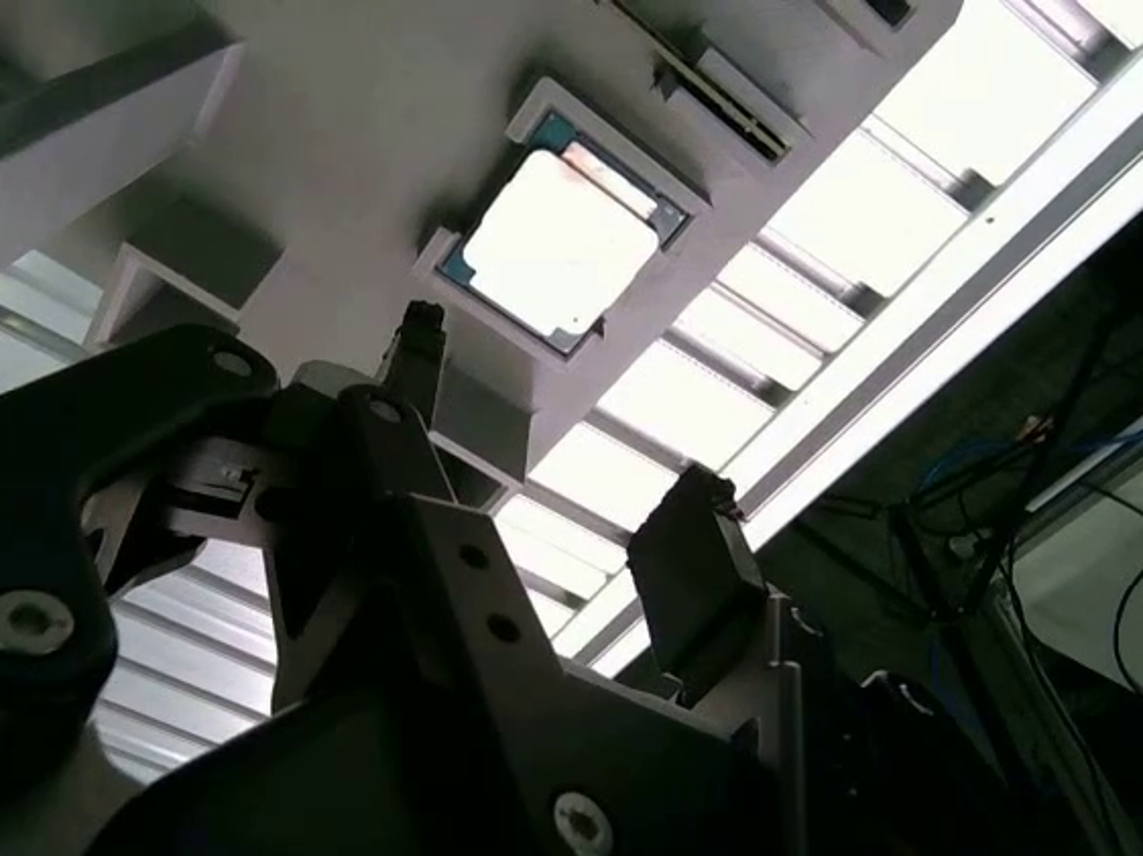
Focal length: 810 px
From this vantage point, how far off is the cpu @ [562, 245]? Round it.
0.22 m
is the cpu @ [562, 245] thinner than 0.1 m across
(Y/N)
Y
